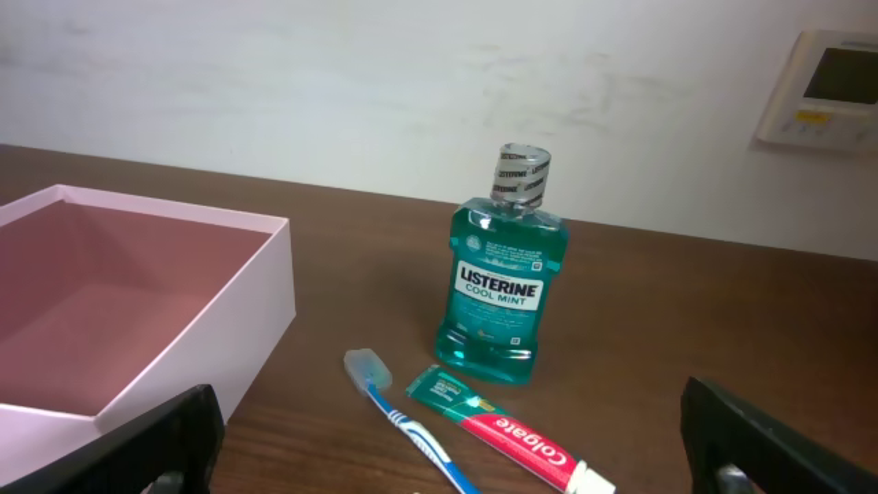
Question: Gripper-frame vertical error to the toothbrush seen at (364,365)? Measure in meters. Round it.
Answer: down 0.15 m

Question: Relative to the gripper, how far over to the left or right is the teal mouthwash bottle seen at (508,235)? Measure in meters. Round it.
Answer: right 0.04 m

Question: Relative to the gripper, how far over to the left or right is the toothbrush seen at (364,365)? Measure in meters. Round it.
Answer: left 0.05 m

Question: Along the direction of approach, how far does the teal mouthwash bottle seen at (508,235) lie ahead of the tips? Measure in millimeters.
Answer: approximately 183 mm

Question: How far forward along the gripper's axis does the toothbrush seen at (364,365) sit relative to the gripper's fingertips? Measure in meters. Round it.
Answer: approximately 0.19 m

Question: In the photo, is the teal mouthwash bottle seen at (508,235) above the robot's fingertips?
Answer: yes

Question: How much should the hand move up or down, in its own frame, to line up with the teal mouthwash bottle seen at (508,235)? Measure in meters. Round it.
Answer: down 0.04 m

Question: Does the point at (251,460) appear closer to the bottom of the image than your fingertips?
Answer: yes

